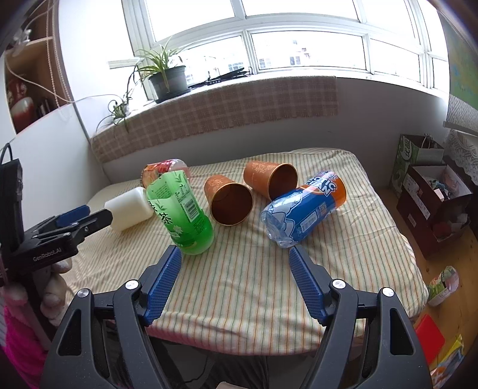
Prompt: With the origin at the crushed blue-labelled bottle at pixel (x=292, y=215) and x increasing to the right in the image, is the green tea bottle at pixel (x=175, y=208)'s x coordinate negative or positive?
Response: negative

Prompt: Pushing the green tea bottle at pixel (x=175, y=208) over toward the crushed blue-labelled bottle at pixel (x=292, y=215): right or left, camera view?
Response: right

